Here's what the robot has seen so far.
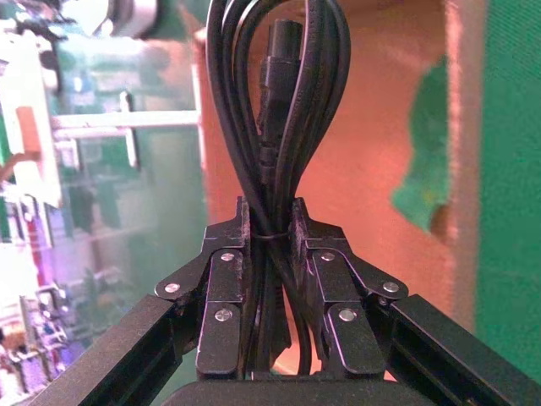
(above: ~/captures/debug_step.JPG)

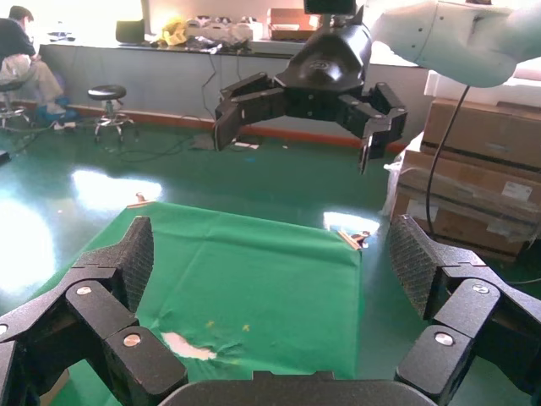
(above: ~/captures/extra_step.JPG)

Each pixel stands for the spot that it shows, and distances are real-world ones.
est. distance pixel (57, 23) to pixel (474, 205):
3.508 metres
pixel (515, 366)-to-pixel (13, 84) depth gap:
2.743 metres
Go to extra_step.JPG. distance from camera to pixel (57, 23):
3.118 metres
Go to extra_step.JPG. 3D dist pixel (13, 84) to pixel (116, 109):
0.812 metres
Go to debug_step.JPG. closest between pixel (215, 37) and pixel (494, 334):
Pixel (215, 37)
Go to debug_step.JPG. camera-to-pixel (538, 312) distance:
0.184 metres
